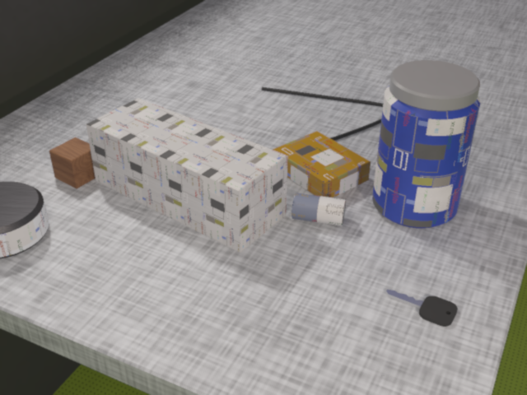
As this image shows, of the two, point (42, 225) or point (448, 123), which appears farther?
point (42, 225)

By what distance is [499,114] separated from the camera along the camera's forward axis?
32.98 inches

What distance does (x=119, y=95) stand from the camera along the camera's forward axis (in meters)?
0.881

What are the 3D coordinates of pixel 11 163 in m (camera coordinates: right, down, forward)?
(-0.283, -0.038, 0.743)

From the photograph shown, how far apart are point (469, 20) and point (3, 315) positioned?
0.883 meters

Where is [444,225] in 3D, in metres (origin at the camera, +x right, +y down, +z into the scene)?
(0.178, 0.028, 0.649)

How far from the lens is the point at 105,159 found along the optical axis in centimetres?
68.0

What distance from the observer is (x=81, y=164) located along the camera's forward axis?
694 millimetres

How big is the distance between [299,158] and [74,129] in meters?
0.290

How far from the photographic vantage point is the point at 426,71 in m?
0.604

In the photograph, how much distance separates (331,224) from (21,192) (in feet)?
0.984

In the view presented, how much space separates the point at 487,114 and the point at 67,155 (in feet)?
1.684

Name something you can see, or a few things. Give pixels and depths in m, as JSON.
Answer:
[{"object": "jar", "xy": [425, 142], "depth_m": 0.585}, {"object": "battery", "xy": [319, 209], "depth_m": 0.637}]

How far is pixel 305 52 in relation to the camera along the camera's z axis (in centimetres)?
100.1

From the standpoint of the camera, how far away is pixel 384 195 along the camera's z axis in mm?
642

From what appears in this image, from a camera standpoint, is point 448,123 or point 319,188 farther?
point 319,188

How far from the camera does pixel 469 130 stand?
0.590 m

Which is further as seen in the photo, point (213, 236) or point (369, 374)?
point (213, 236)
